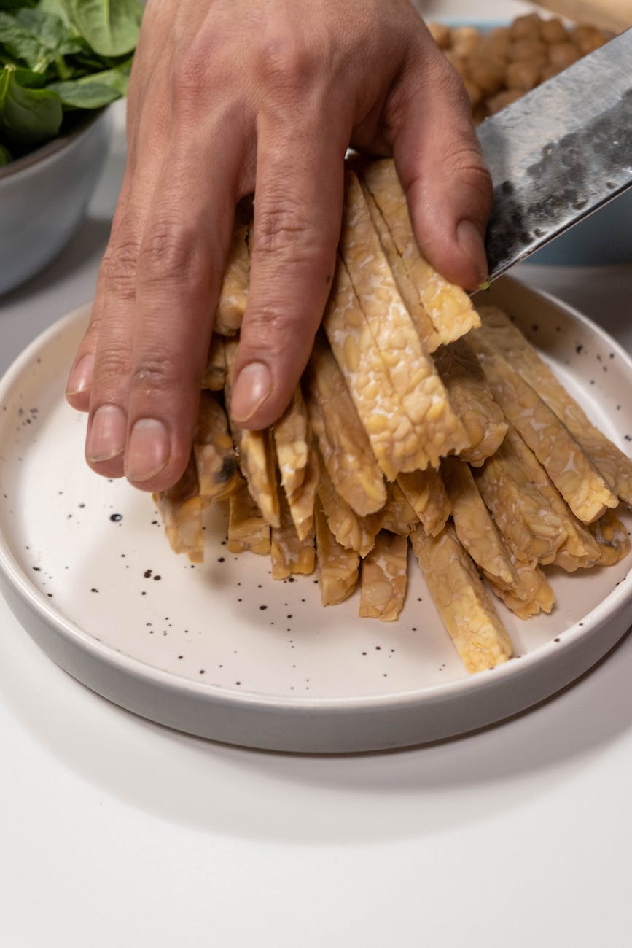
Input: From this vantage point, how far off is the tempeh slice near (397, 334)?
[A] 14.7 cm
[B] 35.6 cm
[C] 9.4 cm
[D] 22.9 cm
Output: [B] 35.6 cm
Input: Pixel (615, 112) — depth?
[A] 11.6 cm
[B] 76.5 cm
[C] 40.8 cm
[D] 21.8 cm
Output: [C] 40.8 cm
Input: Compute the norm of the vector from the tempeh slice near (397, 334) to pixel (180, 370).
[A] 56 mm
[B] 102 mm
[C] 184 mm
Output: [A] 56 mm
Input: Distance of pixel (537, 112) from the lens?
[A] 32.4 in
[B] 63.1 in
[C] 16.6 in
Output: [C] 16.6 in
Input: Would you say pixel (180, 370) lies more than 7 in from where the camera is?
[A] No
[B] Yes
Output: [B] Yes
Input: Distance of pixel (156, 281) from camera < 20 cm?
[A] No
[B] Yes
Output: [A] No
